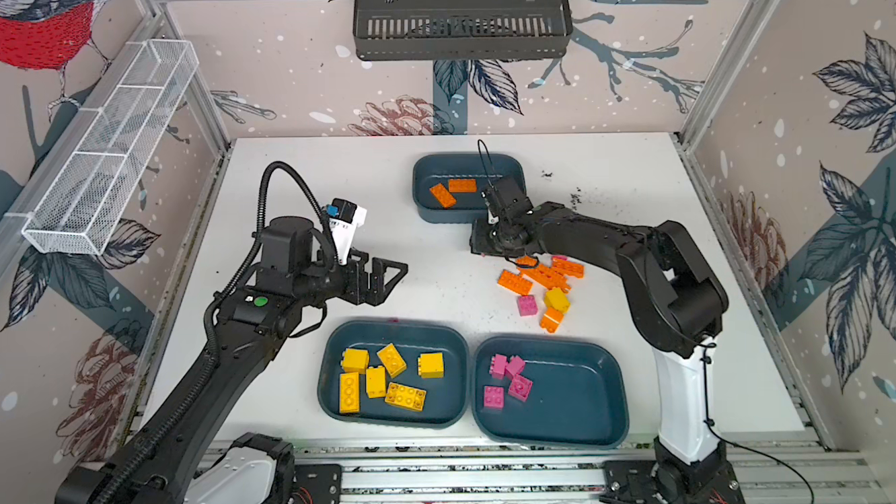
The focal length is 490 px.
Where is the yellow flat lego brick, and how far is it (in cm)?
(389, 356), 87.7 cm
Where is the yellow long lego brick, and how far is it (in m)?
(349, 383), 0.852 m
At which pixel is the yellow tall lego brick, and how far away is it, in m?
(376, 376), 0.839 m
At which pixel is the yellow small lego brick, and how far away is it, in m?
(557, 299), 0.938 m
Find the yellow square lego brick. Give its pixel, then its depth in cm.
(430, 365), 85.3 cm
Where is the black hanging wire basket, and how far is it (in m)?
(415, 23), 1.103 m
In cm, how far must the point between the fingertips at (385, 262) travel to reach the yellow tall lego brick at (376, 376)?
20.8
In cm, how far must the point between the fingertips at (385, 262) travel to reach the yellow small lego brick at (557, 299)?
35.9
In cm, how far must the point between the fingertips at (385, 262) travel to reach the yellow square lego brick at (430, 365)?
20.9
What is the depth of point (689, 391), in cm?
58.8
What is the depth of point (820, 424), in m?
0.853
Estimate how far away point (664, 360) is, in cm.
59.1
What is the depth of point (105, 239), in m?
0.685
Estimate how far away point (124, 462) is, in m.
0.414
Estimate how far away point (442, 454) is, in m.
0.798
